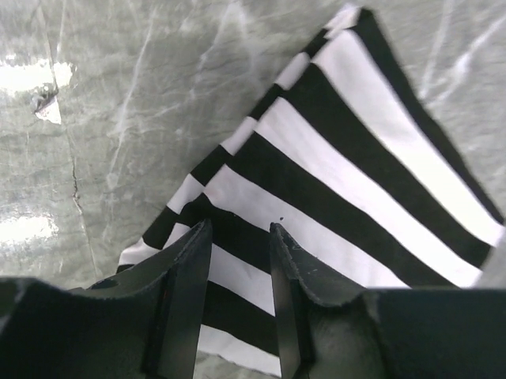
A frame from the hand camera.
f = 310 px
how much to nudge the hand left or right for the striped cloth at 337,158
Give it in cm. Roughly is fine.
5 to the right

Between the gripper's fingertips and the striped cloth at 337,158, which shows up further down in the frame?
the gripper's fingertips

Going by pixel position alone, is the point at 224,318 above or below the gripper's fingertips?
below

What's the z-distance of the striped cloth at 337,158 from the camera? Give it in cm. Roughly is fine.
17

